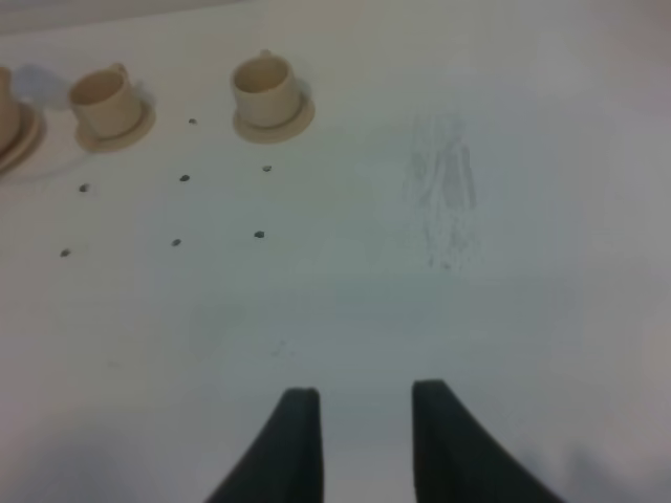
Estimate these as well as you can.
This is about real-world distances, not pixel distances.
Work out how far the point at (389, 377) is from the point at (261, 116).
Answer:
About 0.259m
Is it the case that the point at (389, 377) lies farther from the camera than the point at (510, 74)? Reply YES or NO.
Answer:
NO
What distance is the point at (40, 460) from the camera at?
Answer:
About 0.390m
